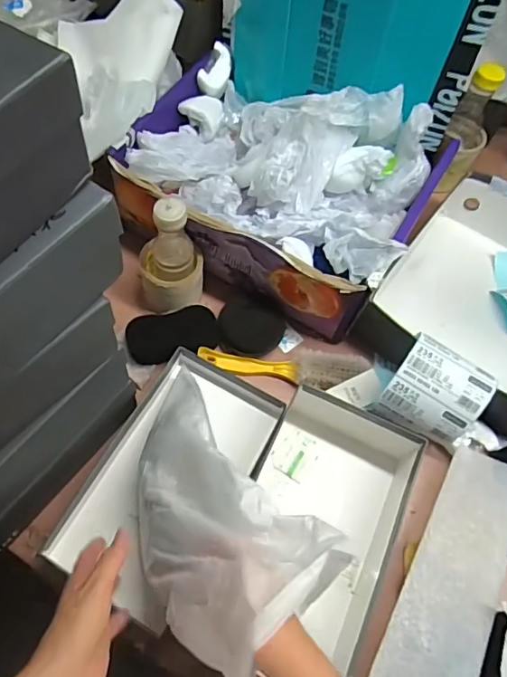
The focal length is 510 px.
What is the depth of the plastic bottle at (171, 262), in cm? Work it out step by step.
Endpoints: (168, 196), (173, 311)
True span ~ 15.2 cm
Span in pixels = sqrt((173 - 168)**2 + (311 - 196)**2) = 115 px
Depth = focal length * true span / span in pixels = 510 * 15.2 / 115 = 67.4 cm
